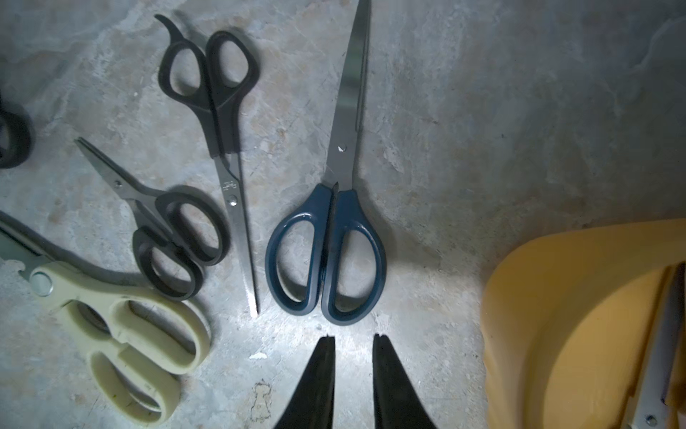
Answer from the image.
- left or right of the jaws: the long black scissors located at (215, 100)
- left
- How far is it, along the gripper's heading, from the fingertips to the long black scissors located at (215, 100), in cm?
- around 8.6 centimetres
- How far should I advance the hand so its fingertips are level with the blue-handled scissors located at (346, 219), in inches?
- around 2.2 inches
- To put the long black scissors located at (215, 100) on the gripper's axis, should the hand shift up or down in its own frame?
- up
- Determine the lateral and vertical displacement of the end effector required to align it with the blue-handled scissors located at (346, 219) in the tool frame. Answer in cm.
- left 0.2 centimetres; up 2.4 centimetres
